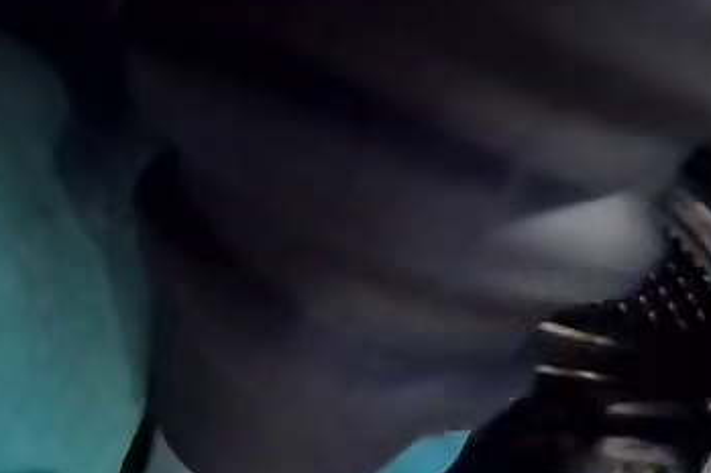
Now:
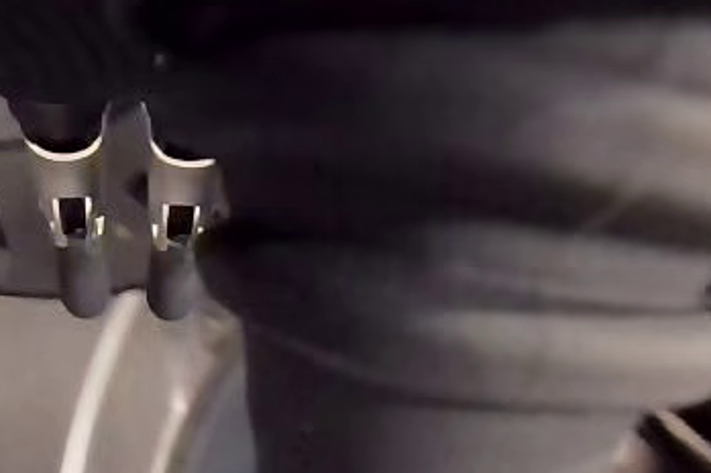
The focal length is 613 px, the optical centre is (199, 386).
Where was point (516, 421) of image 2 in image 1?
moved
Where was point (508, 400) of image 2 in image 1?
moved
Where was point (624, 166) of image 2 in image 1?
moved
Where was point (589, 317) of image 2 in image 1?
moved
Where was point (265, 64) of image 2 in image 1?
on the gripper
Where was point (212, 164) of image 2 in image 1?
on the gripper
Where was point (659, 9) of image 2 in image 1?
on the gripper
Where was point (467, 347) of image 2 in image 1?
moved
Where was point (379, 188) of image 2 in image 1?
on the gripper
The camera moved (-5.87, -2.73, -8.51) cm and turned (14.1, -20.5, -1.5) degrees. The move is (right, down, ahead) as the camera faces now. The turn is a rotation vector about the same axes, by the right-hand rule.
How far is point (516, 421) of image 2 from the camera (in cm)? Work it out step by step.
In image 1: it moved, so can't triangulate
Depth ≈ 7.5 cm
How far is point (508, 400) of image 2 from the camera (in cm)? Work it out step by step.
In image 1: it moved, so can't triangulate
Depth ≈ 7.2 cm
